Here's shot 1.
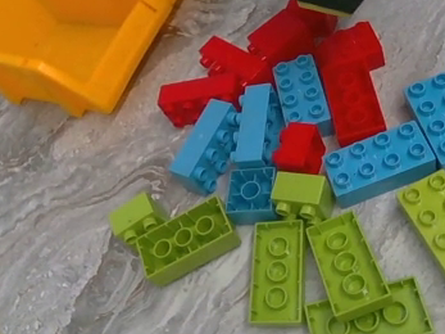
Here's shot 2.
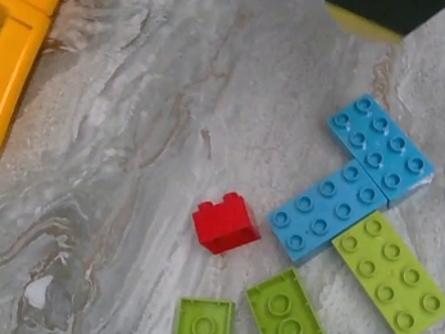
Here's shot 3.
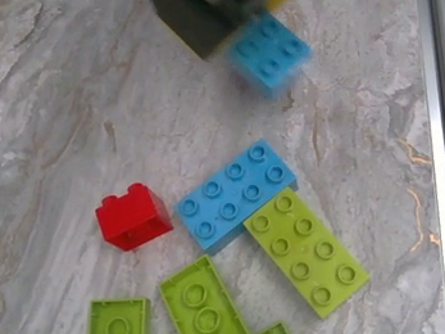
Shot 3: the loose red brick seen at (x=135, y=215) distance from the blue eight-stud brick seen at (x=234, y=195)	54 mm
